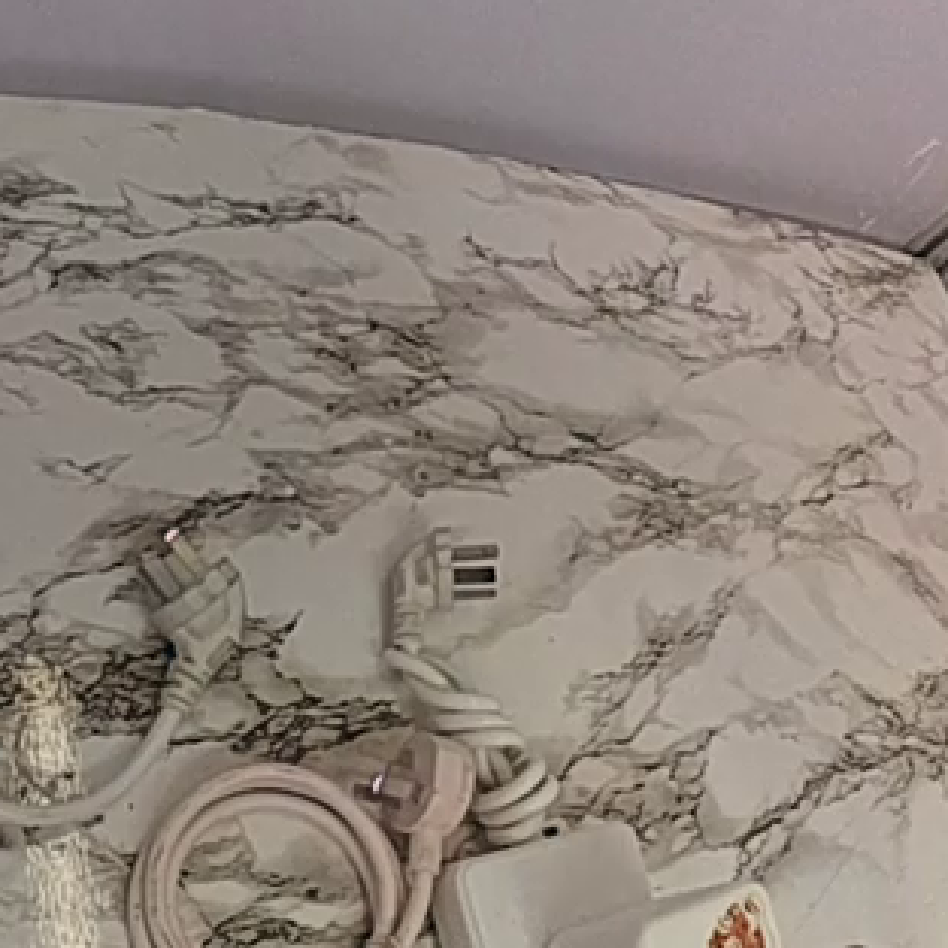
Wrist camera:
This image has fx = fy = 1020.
<question>Suppose the left side of the image were blacked out. Would the plug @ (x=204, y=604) be hidden?</question>
<answer>yes</answer>
<question>In which direction, rightward or leftward from the camera, would a sideways sweep of the plug bring it into contact with the long white socket strip?</question>
<answer>rightward</answer>
